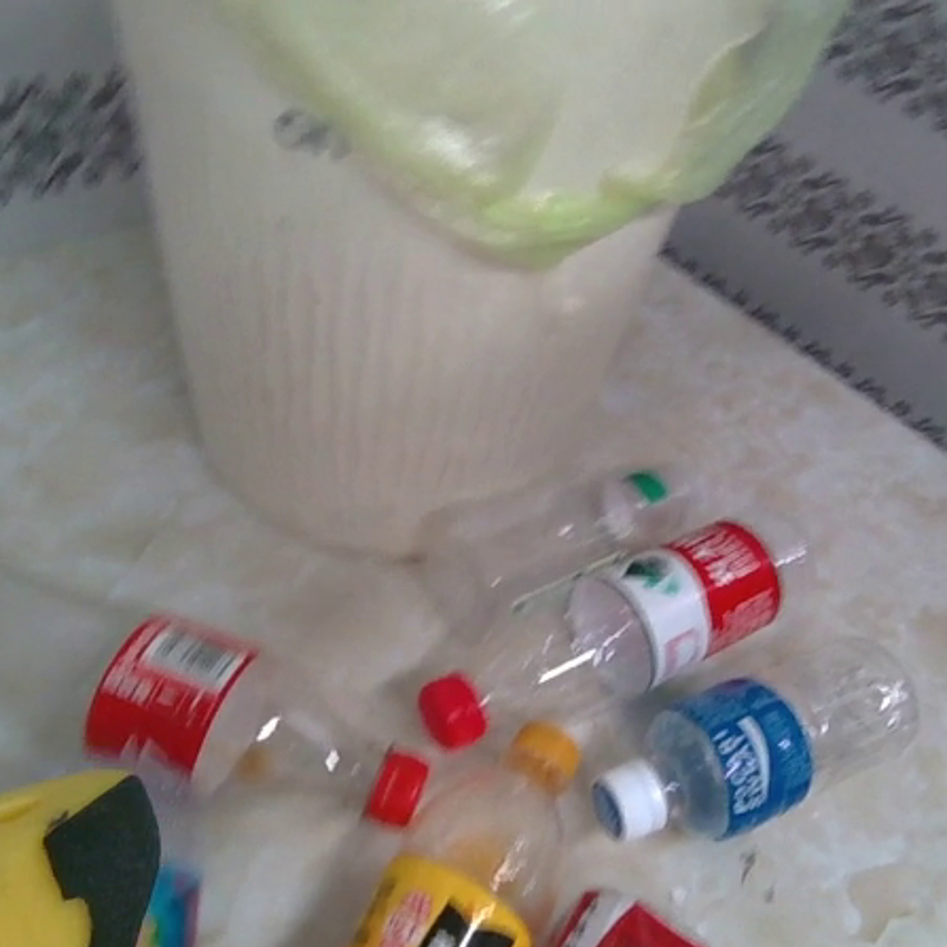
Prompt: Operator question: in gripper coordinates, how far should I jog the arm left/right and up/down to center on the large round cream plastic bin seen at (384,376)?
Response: It's 7.4 centimetres to the left and 2.6 centimetres down.

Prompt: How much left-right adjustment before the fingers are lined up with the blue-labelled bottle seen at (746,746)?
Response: Looks like 7.6 centimetres to the right.

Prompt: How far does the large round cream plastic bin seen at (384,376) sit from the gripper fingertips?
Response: That's about 27.3 centimetres.

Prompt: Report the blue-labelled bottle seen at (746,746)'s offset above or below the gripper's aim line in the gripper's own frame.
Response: The gripper's vertical error to the blue-labelled bottle seen at (746,746), expressed in its own frame, is 16.8 centimetres down.

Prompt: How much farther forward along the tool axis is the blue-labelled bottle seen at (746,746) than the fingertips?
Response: 20.2 centimetres more.

